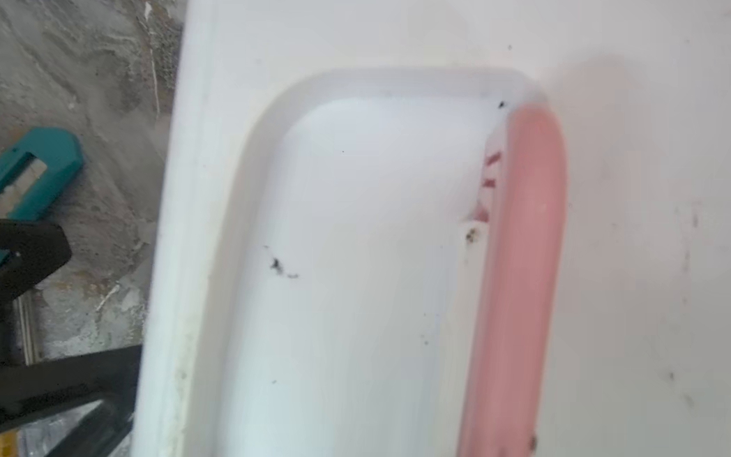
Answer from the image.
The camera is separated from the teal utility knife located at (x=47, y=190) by 9.3 inches.
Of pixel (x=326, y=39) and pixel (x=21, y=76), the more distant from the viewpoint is pixel (x=21, y=76).
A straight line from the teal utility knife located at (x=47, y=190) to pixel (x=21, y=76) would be 2.1 inches long.
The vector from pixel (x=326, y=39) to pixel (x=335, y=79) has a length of 0.3 inches.
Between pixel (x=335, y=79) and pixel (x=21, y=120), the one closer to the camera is pixel (x=335, y=79).
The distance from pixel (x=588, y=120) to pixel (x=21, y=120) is 10.1 inches.
